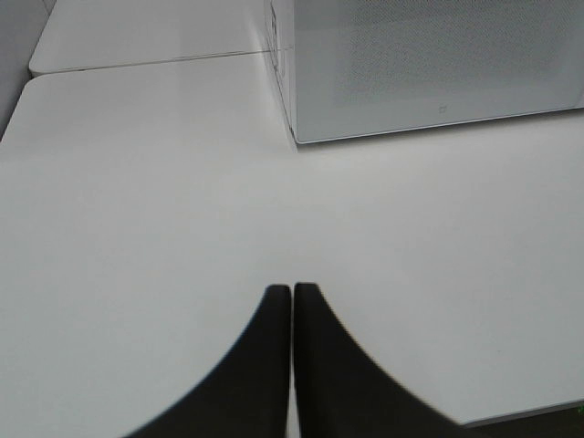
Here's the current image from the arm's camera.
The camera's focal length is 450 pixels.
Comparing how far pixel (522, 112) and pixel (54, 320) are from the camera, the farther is pixel (522, 112).
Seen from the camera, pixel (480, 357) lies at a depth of 36.6 cm.
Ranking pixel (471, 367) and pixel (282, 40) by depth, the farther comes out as pixel (282, 40).
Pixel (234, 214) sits 48.1 cm from the camera.
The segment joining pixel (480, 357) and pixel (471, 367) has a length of 1.2 cm.
